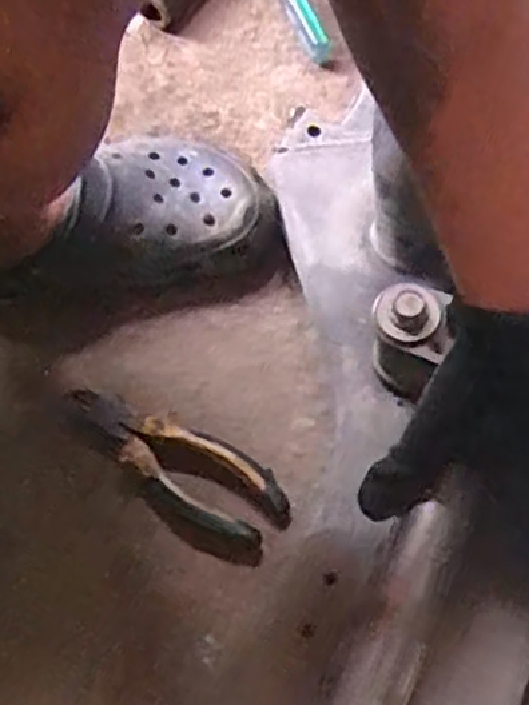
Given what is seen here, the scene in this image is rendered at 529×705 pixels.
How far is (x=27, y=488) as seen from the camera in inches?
22.85

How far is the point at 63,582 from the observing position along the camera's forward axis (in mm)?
561

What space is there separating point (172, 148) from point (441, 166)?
0.329 m

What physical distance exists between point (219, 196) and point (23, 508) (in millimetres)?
245

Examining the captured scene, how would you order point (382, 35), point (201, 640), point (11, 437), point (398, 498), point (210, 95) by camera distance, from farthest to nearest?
1. point (210, 95)
2. point (11, 437)
3. point (201, 640)
4. point (398, 498)
5. point (382, 35)

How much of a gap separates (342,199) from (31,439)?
0.855ft

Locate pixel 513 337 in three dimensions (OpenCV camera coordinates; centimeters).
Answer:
(13.2, -0.8, 45.2)

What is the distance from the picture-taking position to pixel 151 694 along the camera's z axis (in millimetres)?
530

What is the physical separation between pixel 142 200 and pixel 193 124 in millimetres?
119

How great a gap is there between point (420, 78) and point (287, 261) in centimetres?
30.9

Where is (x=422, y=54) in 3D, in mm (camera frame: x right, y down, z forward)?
(56, -105, 304)

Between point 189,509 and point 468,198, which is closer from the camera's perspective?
point 468,198

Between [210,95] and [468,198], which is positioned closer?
[468,198]

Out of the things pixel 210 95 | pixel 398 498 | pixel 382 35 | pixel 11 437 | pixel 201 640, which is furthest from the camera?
pixel 210 95

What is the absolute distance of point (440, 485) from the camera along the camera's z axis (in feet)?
1.438

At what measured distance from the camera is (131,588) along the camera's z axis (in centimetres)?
55.4

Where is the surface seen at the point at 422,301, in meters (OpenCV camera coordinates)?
(0.087, -0.028, 0.474)

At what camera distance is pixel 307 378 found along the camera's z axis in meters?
0.602

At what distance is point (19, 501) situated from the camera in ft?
1.896

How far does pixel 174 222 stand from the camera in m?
0.598

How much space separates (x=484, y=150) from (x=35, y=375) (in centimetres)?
38.5

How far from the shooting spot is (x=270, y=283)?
24.47 inches
